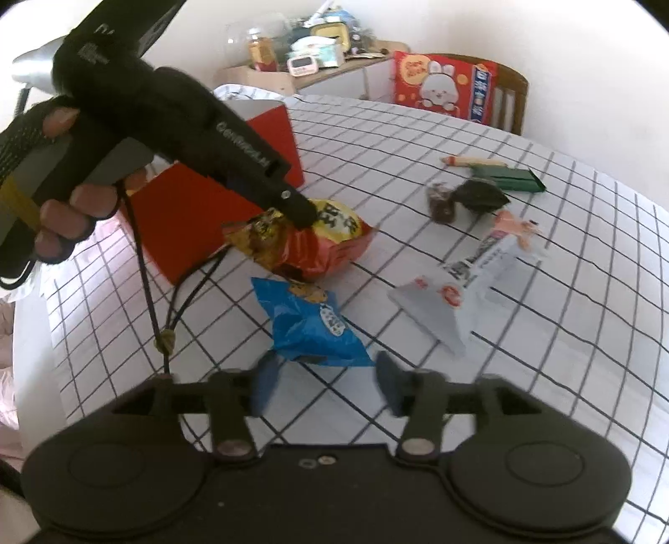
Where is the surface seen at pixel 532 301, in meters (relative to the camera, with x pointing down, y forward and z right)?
(0.012, 0.214, 0.166)

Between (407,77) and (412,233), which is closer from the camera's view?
(412,233)

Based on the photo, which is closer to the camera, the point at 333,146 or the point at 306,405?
the point at 306,405

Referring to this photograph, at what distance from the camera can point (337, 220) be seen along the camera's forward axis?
8.36 inches

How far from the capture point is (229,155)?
0.409ft

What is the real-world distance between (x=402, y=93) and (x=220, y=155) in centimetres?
103.9

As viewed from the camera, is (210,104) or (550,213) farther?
(550,213)

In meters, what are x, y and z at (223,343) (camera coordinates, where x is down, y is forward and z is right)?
(0.047, 0.240, -0.085)

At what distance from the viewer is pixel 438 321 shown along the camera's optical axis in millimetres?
207

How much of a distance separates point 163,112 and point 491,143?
1.460 ft

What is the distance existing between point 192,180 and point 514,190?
1.136 ft

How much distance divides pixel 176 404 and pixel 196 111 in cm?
11.1

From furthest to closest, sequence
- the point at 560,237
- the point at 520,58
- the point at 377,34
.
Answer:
the point at 377,34 → the point at 520,58 → the point at 560,237

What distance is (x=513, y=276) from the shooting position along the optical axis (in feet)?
0.763

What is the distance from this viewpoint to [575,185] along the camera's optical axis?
11.79 inches

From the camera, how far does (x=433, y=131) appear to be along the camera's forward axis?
42.9cm

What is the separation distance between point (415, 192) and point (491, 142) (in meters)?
0.197

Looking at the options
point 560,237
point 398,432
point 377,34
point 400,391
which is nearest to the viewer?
point 400,391

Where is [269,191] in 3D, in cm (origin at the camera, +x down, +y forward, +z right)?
(-5.0, 15.7, -3.1)

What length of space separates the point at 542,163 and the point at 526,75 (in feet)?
2.355

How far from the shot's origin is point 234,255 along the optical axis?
1.015 ft

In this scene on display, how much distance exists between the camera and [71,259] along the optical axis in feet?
1.237

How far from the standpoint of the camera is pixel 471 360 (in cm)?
19.6
